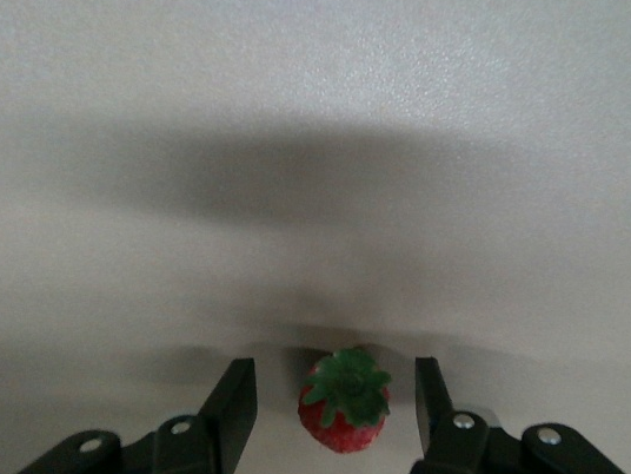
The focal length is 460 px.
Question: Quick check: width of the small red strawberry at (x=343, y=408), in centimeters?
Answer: Around 3.1 centimeters across.

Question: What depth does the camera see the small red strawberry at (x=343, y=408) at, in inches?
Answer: Roughly 5.8 inches from the viewpoint.

